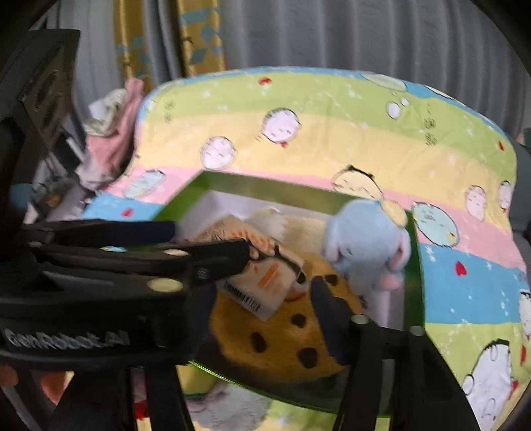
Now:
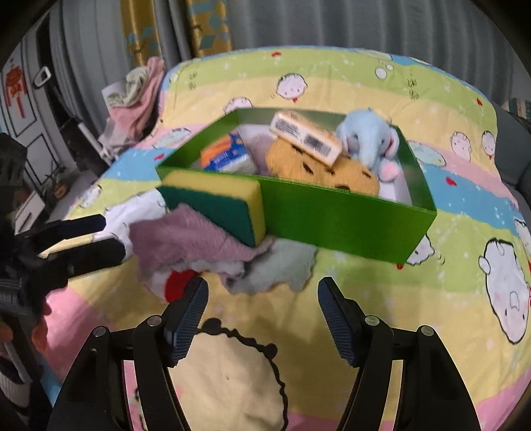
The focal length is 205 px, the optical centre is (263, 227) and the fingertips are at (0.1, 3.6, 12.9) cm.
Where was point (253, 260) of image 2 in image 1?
[206, 397]
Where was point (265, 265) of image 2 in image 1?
[216, 405]
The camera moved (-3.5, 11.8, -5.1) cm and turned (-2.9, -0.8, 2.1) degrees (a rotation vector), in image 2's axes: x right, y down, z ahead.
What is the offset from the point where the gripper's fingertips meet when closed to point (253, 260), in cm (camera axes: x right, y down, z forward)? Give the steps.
Match in image 1: (206, 397)
Lens distortion: too large to triangulate
Depth by eye ≈ 18.9 cm
Right of the camera = (x − centre x) × depth ÷ focal length = (253 − 263) × 18.9 ÷ 205 = -0.9 cm
Down from the camera = (y − centre y) × depth ÷ focal length = (260 − 227) × 18.9 ÷ 205 = 3.0 cm
Offset = (right, down, depth) − fingertips = (-0.9, 3.0, 18.9) − (0.1, 3.6, 12.9) = (-1.0, -0.6, 6.0) cm
Is that point where the fingertips would close? no
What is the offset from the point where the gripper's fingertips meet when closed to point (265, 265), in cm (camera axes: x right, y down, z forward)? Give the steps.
Match in image 1: (216, 405)
Lens distortion: too large to triangulate
Depth by eye ≈ 18.4 cm
Right of the camera = (x − centre x) × depth ÷ focal length = (265 − 263) × 18.4 ÷ 205 = 0.2 cm
Down from the camera = (y − centre y) × depth ÷ focal length = (265 − 227) × 18.4 ÷ 205 = 3.4 cm
Offset = (right, down, depth) − fingertips = (0.2, 3.4, 18.4) − (0.1, 3.6, 12.9) = (0.1, -0.2, 5.5) cm
Is that point where the fingertips would close? no
